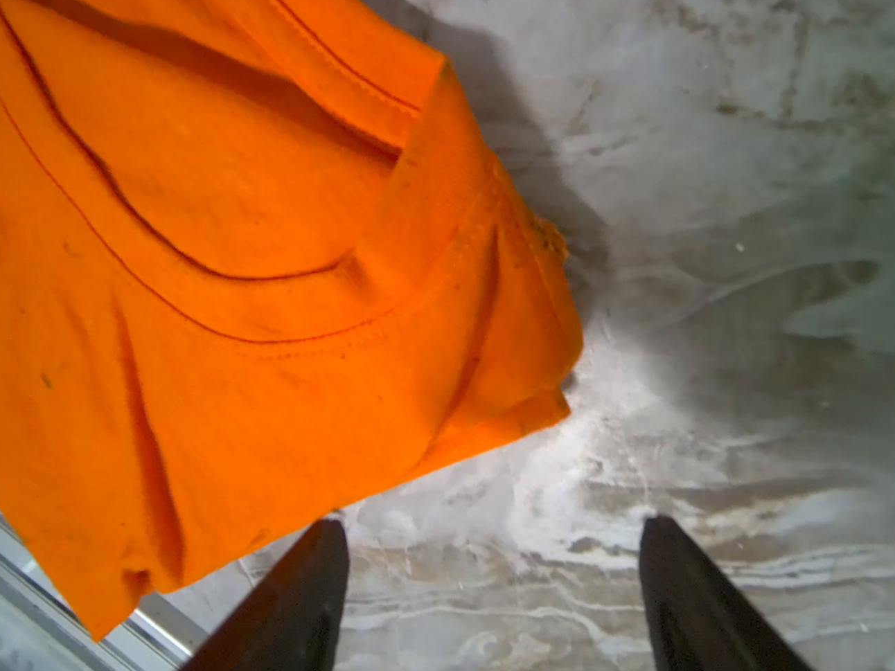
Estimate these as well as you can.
Would you need to slide right to line up with the orange t-shirt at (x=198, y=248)?

No

How much further along its pointing direction must the tool tip go to reach the level of the orange t-shirt? Reply in plain English.

1.9 in along the approach axis.

In the eye-in-hand camera, how far vertically is the orange t-shirt from the gripper's approach line? Reply in plain English.

Looks like 1.5 in up.

